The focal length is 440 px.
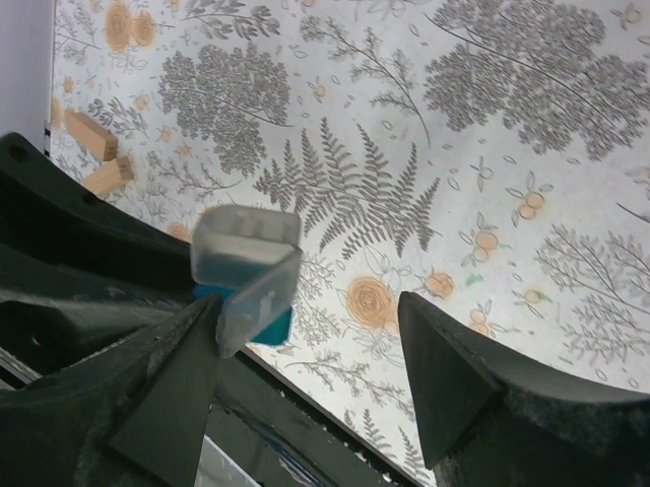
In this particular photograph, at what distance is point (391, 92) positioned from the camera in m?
0.290

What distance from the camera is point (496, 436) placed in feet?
0.237

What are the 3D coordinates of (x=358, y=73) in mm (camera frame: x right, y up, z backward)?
(22, 116, -300)

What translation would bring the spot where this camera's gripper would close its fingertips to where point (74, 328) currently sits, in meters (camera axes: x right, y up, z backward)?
(-0.092, -0.013, -0.017)

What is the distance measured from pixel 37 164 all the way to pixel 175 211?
0.258 meters

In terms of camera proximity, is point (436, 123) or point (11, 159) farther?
point (436, 123)

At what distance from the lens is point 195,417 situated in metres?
0.114

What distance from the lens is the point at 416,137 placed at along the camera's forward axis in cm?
28.7

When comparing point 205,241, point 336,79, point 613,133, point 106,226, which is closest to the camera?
point 205,241

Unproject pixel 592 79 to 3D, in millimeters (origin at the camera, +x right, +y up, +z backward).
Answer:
(139, 85, -231)

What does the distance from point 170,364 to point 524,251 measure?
23.0 centimetres

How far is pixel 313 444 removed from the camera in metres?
0.391

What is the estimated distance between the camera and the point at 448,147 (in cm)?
27.7

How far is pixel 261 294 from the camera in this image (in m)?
0.155

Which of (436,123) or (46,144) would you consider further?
(46,144)

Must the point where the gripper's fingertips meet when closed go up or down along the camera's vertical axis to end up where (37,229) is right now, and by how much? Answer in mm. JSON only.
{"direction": "up", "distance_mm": 26}

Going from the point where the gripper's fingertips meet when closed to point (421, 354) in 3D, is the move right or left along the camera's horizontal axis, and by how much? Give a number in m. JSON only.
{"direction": "right", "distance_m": 0.032}

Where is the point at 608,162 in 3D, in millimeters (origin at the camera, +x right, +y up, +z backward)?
(149, 42, -234)

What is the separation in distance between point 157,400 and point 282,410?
13.31 inches

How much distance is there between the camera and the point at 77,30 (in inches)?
18.24

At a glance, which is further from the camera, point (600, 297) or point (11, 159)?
point (600, 297)

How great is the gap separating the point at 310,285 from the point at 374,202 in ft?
0.299

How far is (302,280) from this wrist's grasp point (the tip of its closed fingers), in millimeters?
214

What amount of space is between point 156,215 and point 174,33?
0.573ft

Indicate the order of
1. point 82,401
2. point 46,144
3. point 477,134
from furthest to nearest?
point 46,144 → point 477,134 → point 82,401

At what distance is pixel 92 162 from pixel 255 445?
35.8 centimetres

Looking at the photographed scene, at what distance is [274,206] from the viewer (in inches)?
14.30
